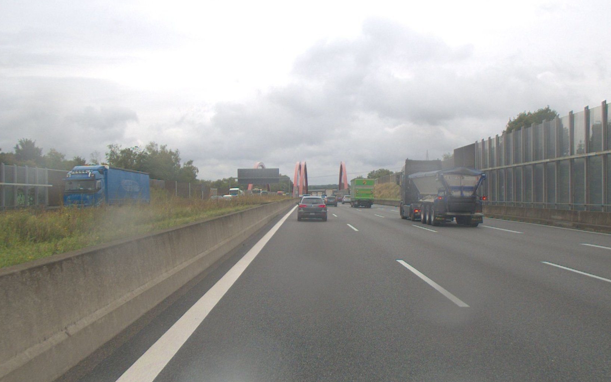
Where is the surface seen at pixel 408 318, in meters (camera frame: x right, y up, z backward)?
(1.28, -1.51, -7.42)

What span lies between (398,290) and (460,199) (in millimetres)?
20257

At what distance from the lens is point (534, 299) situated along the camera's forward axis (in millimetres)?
8837

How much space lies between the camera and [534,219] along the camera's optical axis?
36.8m

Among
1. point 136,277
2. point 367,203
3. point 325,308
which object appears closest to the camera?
point 136,277

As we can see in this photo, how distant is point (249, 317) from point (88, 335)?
7.43 feet

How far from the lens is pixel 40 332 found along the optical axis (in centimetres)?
484

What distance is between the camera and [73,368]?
207 inches

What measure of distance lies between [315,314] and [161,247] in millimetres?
2747

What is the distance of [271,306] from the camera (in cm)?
826

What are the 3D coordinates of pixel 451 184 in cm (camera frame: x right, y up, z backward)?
(716, 30, -2924)

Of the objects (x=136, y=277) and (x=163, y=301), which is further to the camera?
(x=163, y=301)

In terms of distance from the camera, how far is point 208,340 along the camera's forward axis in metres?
6.40

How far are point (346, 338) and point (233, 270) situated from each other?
19.6ft

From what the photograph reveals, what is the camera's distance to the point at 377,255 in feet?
50.0

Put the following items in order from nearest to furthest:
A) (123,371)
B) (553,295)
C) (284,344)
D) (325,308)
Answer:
(123,371) → (284,344) → (325,308) → (553,295)

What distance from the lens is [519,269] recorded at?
40.9ft

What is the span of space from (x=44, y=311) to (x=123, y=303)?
6.43ft

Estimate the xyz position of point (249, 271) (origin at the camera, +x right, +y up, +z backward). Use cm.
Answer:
(-112, -154, -1212)

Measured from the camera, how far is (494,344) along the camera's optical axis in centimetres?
618

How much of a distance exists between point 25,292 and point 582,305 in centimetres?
712

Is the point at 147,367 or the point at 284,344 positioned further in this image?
the point at 284,344
